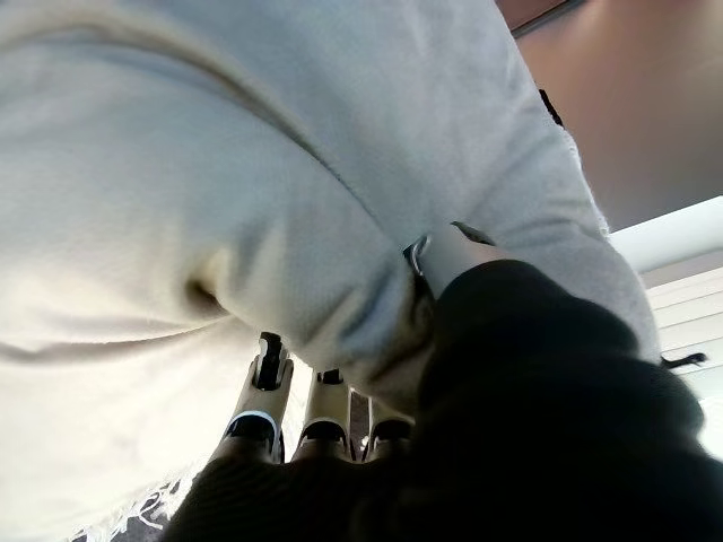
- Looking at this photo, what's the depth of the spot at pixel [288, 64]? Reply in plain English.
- Relative to the camera, the spot at pixel [288, 64] sits at a depth of 8.4 cm.
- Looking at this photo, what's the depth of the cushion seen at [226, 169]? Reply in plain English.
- Relative to the camera, the cushion seen at [226, 169] sits at a depth of 7.3 cm.
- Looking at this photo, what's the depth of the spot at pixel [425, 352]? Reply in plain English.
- Relative to the camera, the spot at pixel [425, 352] sits at a depth of 7.7 cm.
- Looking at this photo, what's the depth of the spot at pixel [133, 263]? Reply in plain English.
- Relative to the camera, the spot at pixel [133, 263] sits at a depth of 7.5 cm.
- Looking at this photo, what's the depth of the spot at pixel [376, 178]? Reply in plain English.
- Relative to the camera, the spot at pixel [376, 178] sits at a depth of 9.0 cm.
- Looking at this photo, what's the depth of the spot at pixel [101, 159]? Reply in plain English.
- Relative to the camera, the spot at pixel [101, 159] sits at a depth of 7.2 cm.
